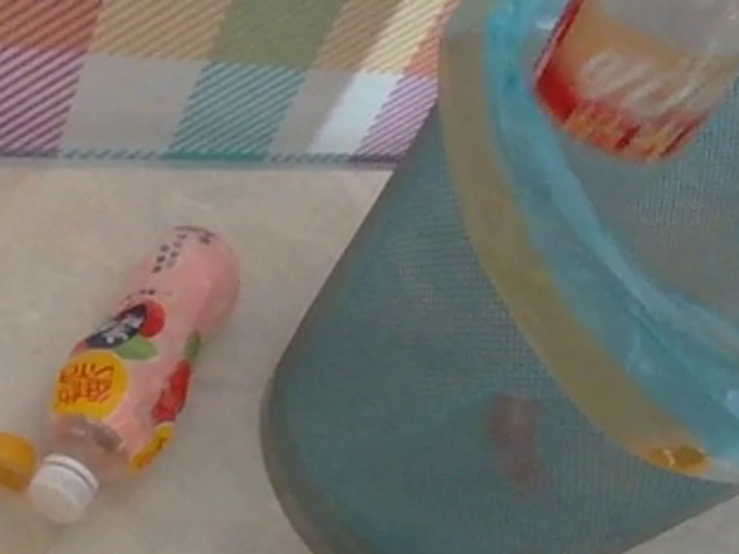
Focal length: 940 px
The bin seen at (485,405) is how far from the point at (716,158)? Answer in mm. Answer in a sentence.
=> The vector from the point at (716,158) to the bin seen at (485,405) has a length of 232 millimetres.
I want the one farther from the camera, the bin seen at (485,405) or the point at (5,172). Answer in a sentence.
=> Between the point at (5,172) and the bin seen at (485,405), the one that lies farther from the camera is the point at (5,172).
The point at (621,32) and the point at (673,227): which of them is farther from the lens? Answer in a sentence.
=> Seen from the camera, of the point at (621,32) and the point at (673,227) the further one is the point at (673,227).
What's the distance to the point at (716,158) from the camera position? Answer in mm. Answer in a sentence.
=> The point at (716,158) lies at roughly 550 millimetres from the camera.
